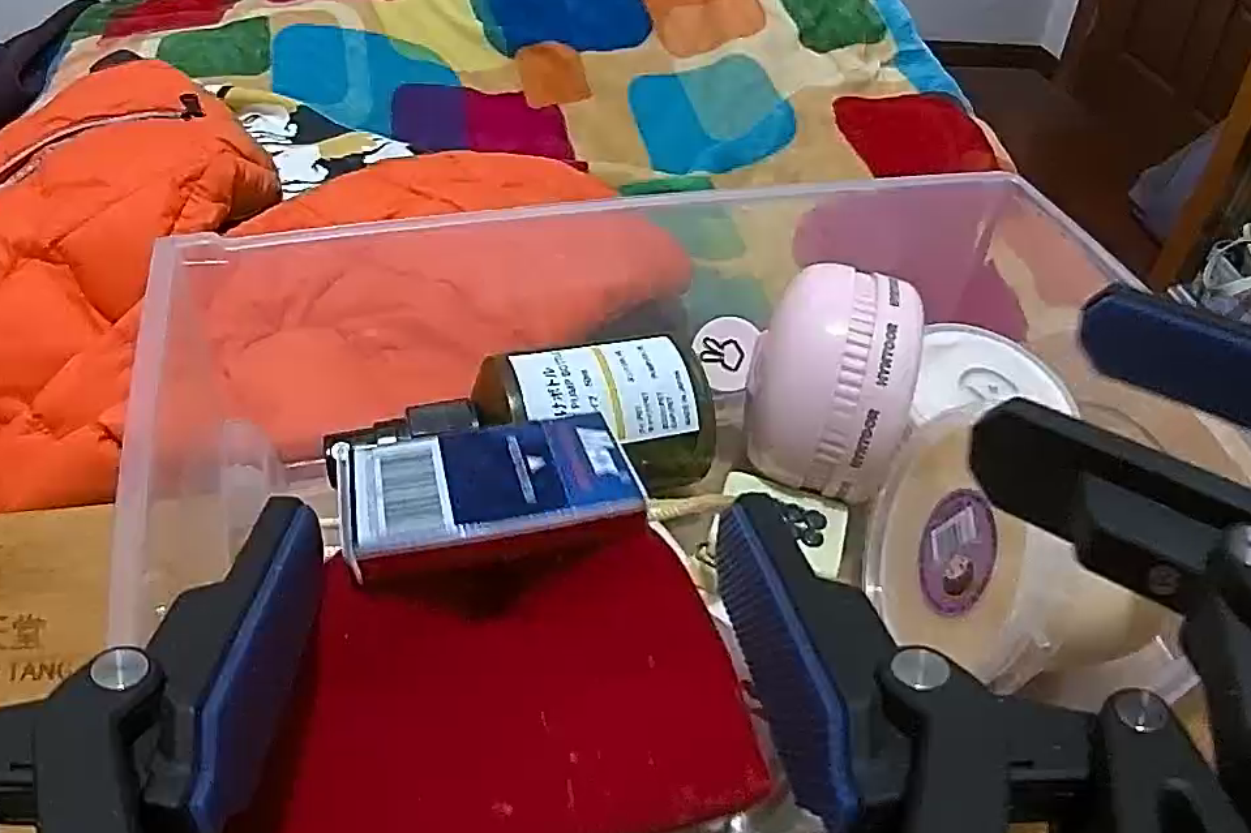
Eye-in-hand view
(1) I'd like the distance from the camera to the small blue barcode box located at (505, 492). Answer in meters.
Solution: Around 0.120 m
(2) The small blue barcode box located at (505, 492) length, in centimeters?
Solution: Around 4.5 cm
